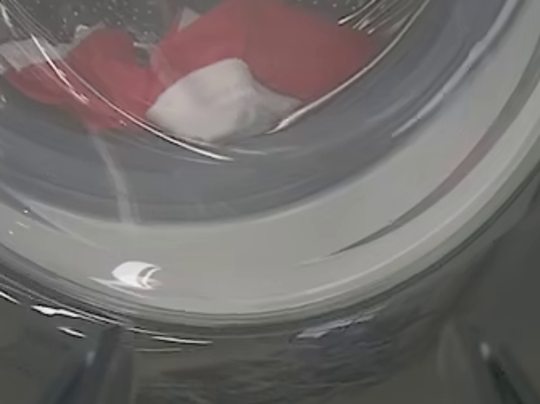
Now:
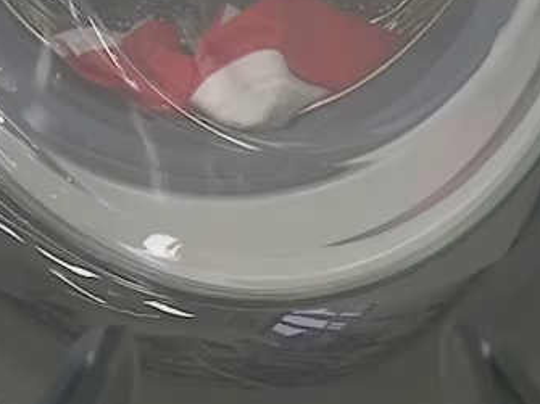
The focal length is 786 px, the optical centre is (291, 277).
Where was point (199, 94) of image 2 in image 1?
[158, 106]
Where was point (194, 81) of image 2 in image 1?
[151, 93]
